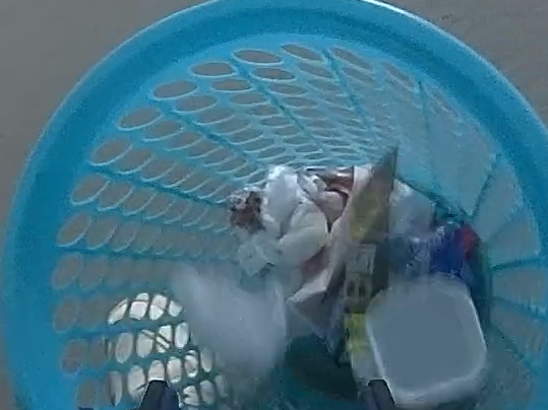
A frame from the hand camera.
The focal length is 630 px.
- When the white plastic container @ (429, 349) is moved to the round blue perforated basket @ (231, 88), is the motion up or down in the image?
- Up.
- If the white plastic container @ (429, 349) were picked up and set down at the round blue perforated basket @ (231, 88), which way would it have moved across the image: left or right?
- Left.
- So the gripper opens to 10 cm. Is the white plastic container @ (429, 349) too wide for it? (yes/no)
- No.
